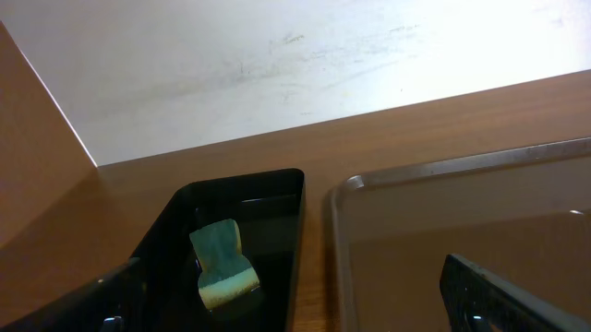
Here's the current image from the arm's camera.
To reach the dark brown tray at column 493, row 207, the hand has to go right.
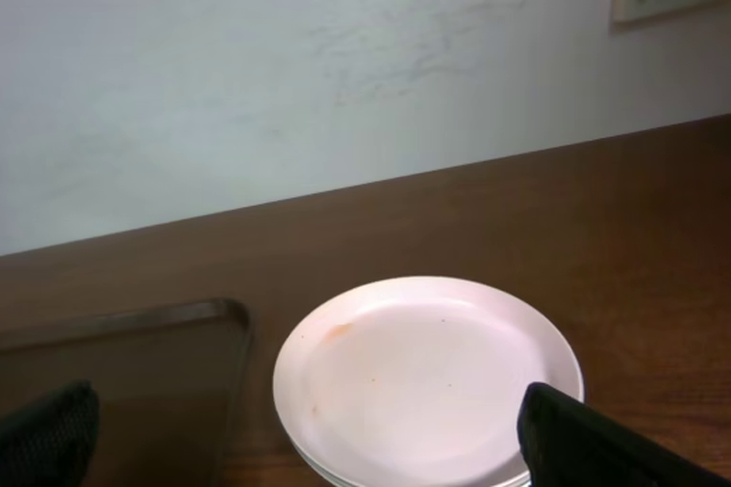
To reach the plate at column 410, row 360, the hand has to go right.
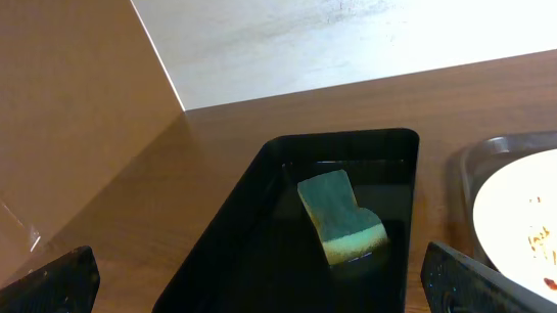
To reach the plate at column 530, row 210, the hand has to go right.
